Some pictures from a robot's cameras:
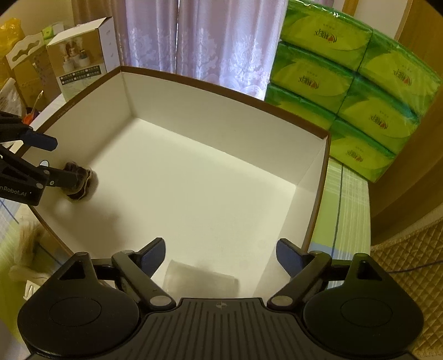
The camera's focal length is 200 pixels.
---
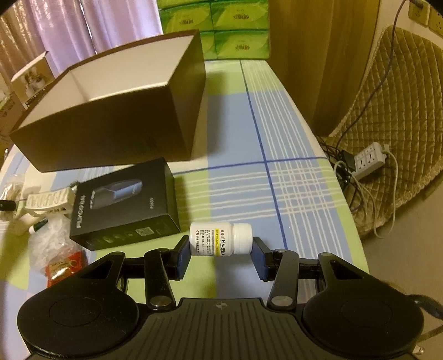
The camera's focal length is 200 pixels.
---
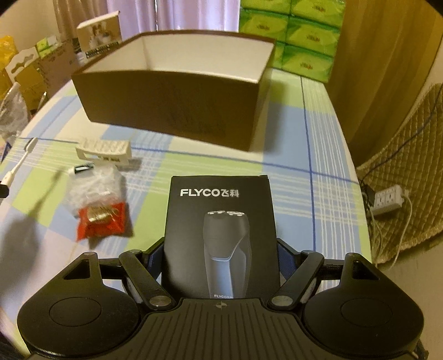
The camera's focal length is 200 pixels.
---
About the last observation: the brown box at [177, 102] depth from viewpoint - 265 millimeters
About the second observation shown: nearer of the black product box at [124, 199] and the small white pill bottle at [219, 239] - the small white pill bottle
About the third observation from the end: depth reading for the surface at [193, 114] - 294 millimeters
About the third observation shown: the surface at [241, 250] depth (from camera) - 115 millimeters
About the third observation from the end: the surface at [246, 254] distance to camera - 251 millimeters
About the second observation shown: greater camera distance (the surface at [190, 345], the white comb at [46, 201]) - the white comb at [46, 201]
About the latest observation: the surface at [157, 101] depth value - 272 millimeters
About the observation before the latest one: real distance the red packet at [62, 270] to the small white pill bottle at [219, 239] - 198 millimeters
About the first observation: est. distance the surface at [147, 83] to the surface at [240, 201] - 230 millimeters
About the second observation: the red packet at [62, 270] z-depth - 177 millimeters
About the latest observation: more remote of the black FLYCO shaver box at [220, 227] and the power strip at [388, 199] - the power strip
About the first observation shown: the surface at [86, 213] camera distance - 257 millimeters
